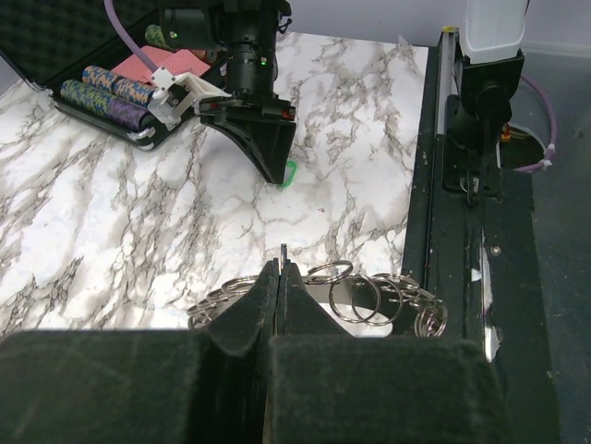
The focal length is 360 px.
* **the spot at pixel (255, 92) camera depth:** 15.9 in
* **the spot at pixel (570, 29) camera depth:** 24.9 in
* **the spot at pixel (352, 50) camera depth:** 26.4 in
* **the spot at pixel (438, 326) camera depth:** 14.9 in
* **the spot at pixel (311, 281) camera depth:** 16.1 in
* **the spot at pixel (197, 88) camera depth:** 14.7 in
